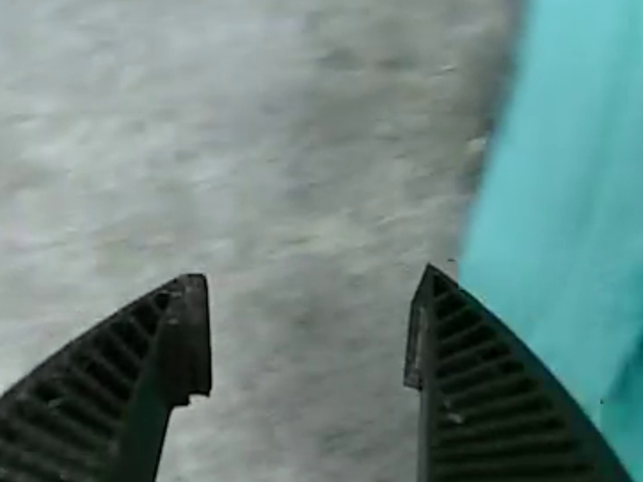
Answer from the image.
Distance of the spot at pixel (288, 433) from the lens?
7.1 inches from the camera.
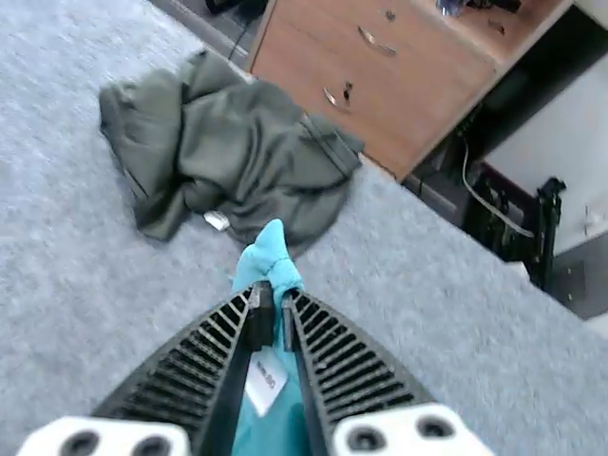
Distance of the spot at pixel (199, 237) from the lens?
12.3 inches from the camera.
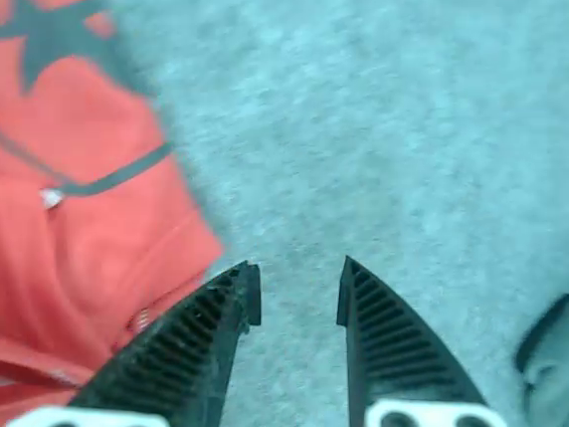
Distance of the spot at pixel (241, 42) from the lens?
7.3 inches from the camera.
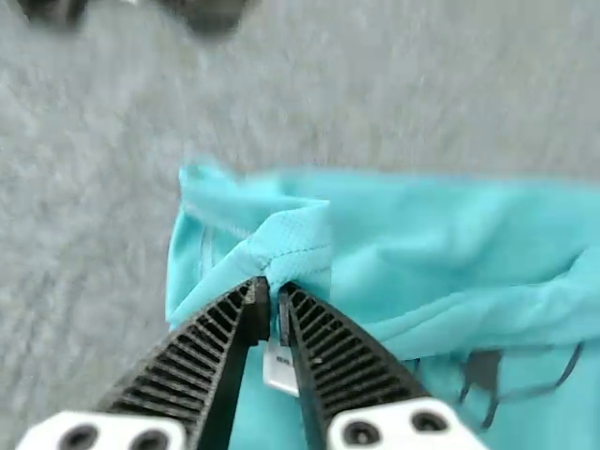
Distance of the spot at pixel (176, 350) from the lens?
3.8 inches from the camera.
